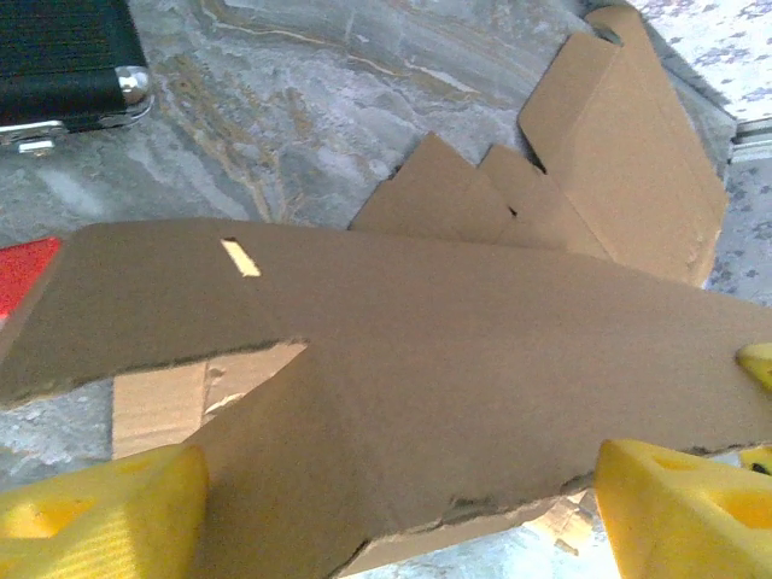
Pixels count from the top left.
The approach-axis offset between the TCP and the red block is 5.0 inches.
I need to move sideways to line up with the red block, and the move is 6.8 inches to the left.
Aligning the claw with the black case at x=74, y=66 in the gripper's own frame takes 5.2 inches to the left and 2.8 inches up.
